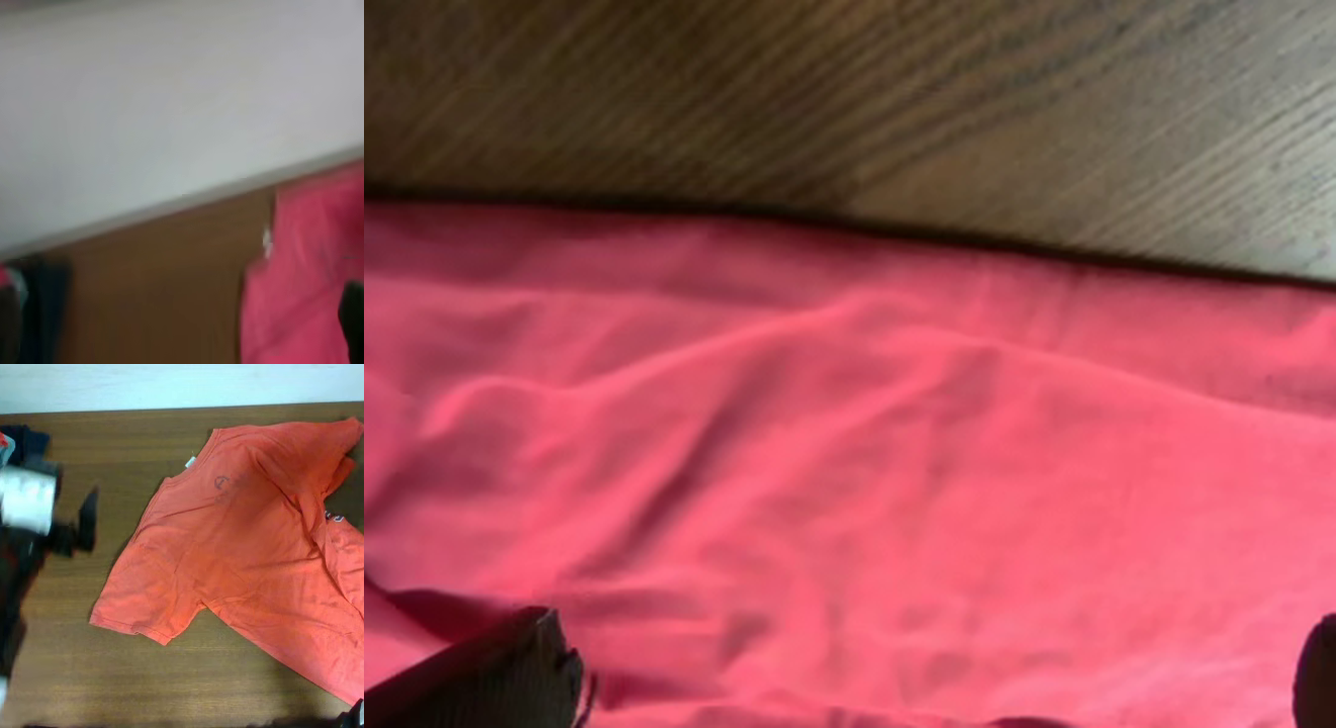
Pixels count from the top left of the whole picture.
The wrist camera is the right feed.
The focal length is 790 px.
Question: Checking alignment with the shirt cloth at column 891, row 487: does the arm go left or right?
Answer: left

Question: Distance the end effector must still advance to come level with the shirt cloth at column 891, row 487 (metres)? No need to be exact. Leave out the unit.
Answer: 0.09

